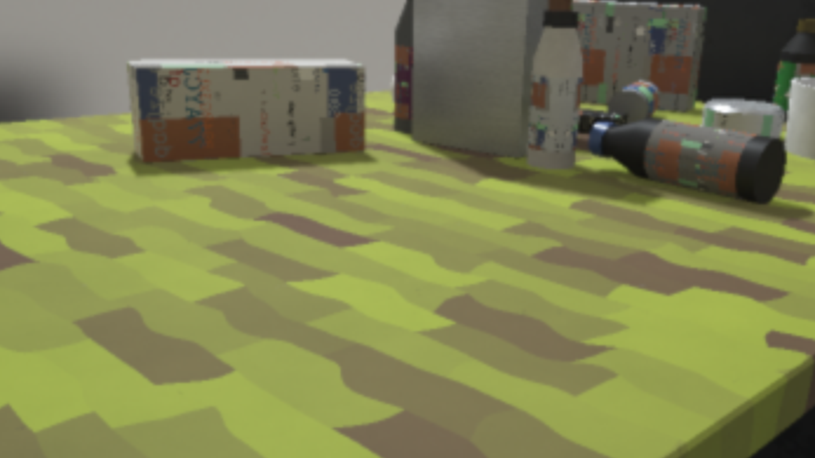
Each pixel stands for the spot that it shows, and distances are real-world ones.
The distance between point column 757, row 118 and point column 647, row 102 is 12.0 cm.
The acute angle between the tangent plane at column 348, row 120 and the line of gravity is 0°.
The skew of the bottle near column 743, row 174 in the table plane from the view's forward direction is 42°.
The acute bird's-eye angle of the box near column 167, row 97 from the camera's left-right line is 23°.
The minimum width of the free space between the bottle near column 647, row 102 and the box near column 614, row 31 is 4.9 cm.
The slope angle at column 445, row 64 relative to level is 90°.
